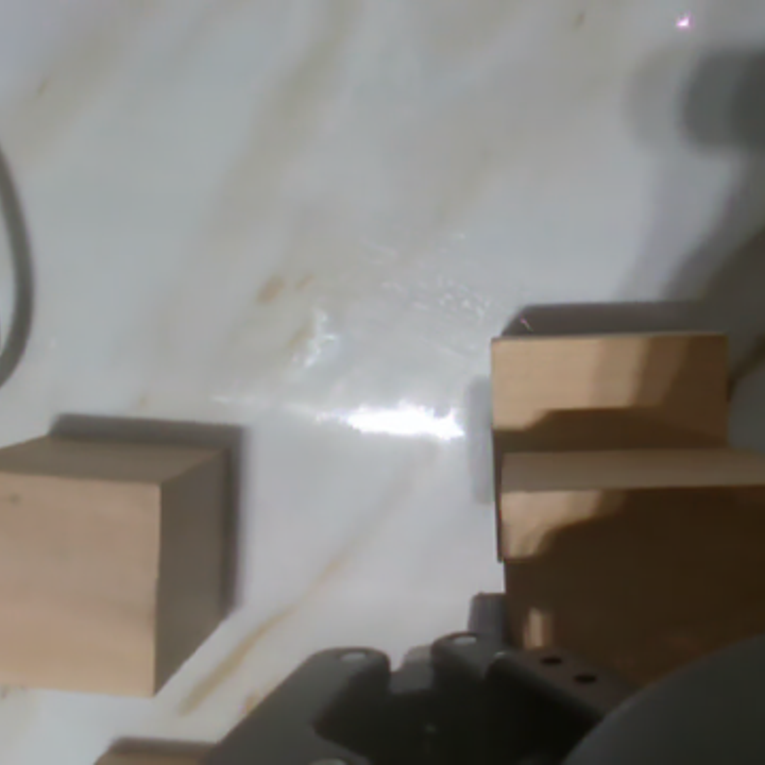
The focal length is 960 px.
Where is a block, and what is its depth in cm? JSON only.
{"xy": [81, 521], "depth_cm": 25.5}
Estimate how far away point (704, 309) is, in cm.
29.8
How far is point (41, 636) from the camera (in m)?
0.259
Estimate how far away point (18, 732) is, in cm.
32.3
